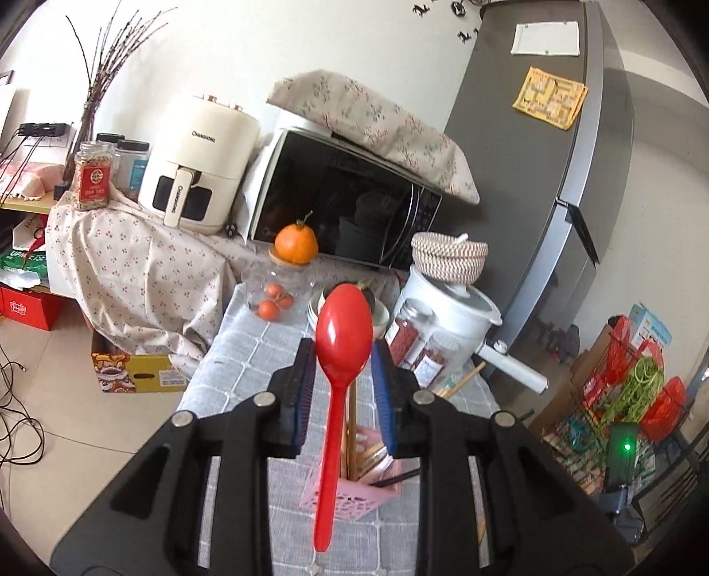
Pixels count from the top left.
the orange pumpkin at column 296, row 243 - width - 7.5 centimetres
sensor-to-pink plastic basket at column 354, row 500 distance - 19.6 centimetres
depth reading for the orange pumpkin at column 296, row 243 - 47.2 centimetres
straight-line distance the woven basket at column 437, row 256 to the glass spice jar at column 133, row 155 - 72.6 centimetres
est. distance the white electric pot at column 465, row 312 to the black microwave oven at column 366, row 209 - 32.2 centimetres
